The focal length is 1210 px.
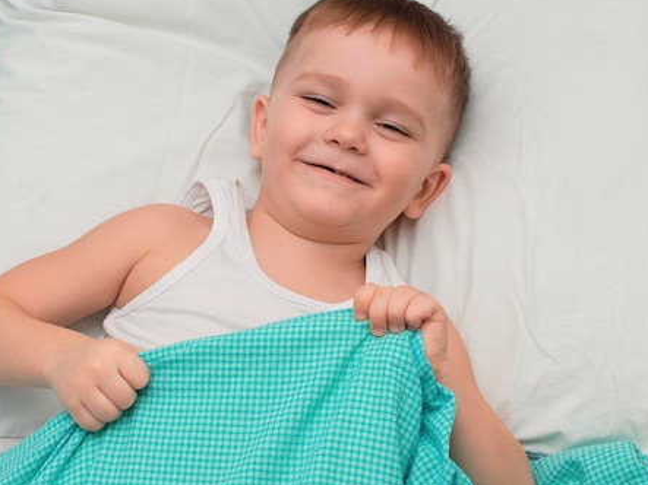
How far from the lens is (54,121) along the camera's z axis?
133 cm

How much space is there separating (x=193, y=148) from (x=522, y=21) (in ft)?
1.28

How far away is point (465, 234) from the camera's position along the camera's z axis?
1262 mm

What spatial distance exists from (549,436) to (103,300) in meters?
0.46

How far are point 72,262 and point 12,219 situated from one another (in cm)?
14

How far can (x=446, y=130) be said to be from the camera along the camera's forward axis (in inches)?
50.0

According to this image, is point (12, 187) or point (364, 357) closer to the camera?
point (364, 357)

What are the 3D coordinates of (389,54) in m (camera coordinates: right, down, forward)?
(0.07, -0.19, 1.21)

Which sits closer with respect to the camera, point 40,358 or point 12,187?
point 40,358

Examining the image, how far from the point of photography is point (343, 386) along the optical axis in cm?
104

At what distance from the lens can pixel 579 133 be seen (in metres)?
1.28

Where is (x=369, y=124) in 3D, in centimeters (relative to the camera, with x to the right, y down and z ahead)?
(4, -12, 120)

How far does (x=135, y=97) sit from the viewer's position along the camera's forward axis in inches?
53.3

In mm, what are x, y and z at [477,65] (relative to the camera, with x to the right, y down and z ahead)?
(169, -196, 1337)

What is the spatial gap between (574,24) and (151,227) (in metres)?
0.51

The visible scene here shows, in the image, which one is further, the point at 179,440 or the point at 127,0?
the point at 127,0

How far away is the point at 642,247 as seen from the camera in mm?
1223

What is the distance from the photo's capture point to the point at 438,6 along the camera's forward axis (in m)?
1.38

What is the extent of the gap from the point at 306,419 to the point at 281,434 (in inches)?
1.1

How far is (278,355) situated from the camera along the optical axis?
1.06 m

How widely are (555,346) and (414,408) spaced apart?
9.0 inches
